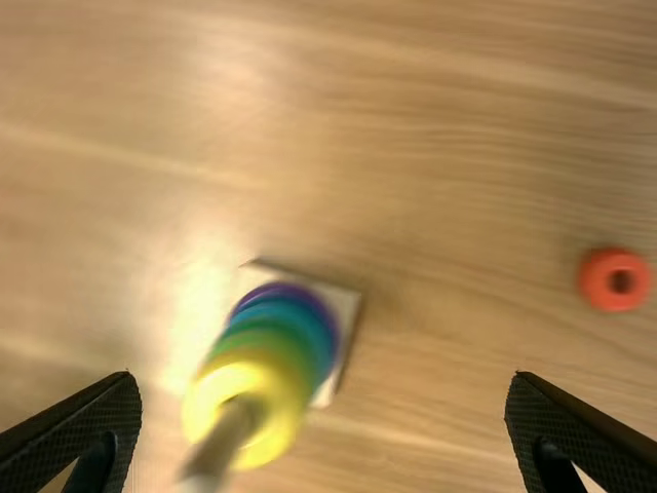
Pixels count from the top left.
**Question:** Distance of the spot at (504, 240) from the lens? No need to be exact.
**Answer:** about 28 centimeters

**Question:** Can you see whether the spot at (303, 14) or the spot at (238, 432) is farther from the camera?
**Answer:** the spot at (303, 14)

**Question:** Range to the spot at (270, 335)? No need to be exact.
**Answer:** about 19 centimeters

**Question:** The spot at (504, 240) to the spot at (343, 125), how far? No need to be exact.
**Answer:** about 14 centimeters

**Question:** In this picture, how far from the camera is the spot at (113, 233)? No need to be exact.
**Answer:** about 30 centimeters

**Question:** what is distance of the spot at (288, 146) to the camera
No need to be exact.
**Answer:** about 29 centimeters

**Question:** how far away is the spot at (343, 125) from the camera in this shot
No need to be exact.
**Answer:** about 28 centimeters

